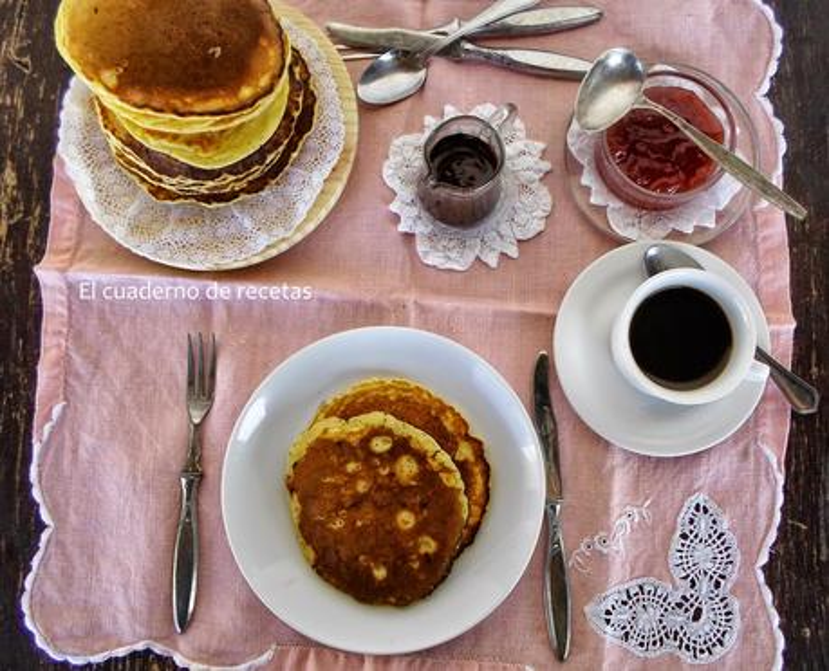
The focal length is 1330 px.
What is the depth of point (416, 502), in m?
0.79
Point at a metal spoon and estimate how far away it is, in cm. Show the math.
Position in the image: (629, 94)
Endpoints: (587, 74), (806, 213)
Apparent size = √((806 - 587)² + (213 - 74)²) = 259 px
Real size ≈ 16.3 cm
Depth = focal length · real size / apparent size = 1330 · 16.3 / 259 = 83.7 cm
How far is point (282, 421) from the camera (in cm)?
81.9
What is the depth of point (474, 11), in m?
0.88
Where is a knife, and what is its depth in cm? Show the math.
Position in the image: (551, 514)
Endpoints: (540, 352), (562, 659)
Apparent size = √((562 - 540)² + (659 - 352)²) = 308 px
Real size ≈ 18.7 cm
Depth = focal length · real size / apparent size = 1330 · 18.7 / 308 = 80.8 cm
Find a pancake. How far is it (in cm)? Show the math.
Position in the image: (224, 177)
Endpoints: (132, 175), (313, 125)
Apparent size = √((313 - 132)² + (175 - 125)²) = 188 px
Real size ≈ 11.6 cm
Depth = focal length · real size / apparent size = 1330 · 11.6 / 188 = 82.1 cm
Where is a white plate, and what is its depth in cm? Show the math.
Position in the image: (277, 529)
Endpoints: (233, 551), (533, 432)
Apparent size = √((533 - 233)² + (551 - 432)²) = 323 px
Real size ≈ 19.4 cm
Depth = focal length · real size / apparent size = 1330 · 19.4 / 323 = 79.9 cm
